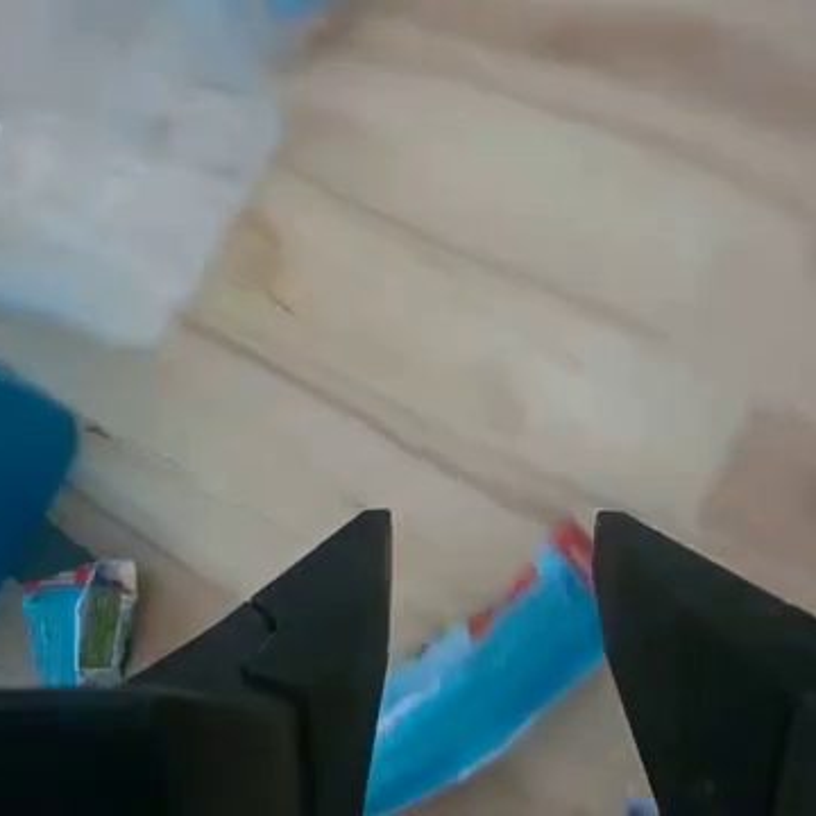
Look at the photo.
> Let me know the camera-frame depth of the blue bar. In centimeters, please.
21.4 centimetres
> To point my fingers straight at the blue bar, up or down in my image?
down
